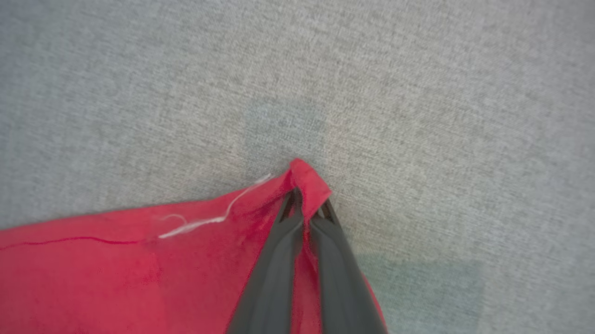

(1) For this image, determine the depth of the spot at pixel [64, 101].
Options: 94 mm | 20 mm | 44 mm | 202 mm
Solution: 94 mm
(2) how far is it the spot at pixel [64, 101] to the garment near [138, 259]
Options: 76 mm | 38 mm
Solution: 76 mm
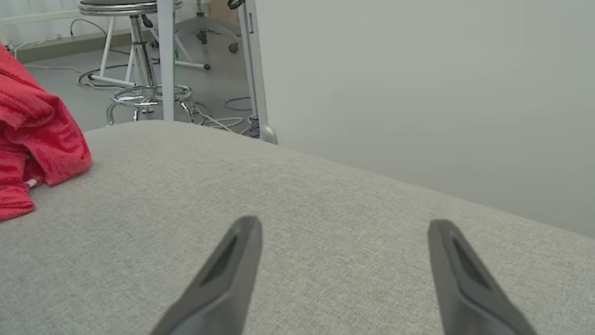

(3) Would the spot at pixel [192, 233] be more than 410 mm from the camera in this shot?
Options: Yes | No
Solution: No
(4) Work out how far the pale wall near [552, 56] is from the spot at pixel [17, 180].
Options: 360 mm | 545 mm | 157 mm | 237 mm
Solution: 545 mm
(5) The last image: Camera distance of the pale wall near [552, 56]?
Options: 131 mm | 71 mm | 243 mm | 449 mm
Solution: 449 mm
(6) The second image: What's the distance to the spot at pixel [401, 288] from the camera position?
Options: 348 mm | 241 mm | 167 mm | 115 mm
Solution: 241 mm
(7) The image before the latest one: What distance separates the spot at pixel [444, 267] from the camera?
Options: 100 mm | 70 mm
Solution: 100 mm
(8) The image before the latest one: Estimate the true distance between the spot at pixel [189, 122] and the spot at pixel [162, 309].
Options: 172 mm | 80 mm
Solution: 80 mm
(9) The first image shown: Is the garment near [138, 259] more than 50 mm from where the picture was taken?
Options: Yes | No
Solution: Yes
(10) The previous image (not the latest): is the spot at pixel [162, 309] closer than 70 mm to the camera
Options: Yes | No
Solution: No
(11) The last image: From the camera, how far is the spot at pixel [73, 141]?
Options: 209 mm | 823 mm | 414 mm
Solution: 414 mm
